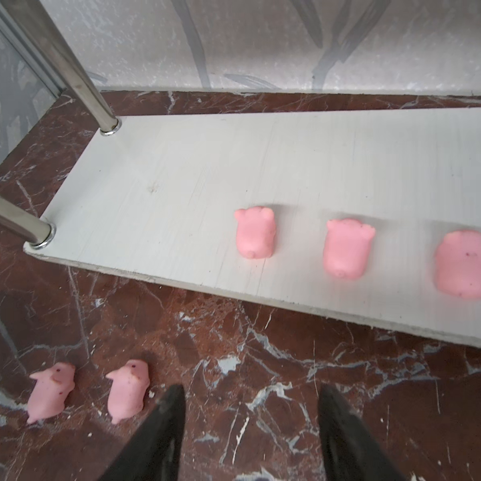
1. Should a rope on the pink pig toy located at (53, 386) be pulled leftwards to centre it in the frame?
no
2. To push the pink pig toy off the farther of the photo's left and right edges, which side of it do I poke, left or right?
left
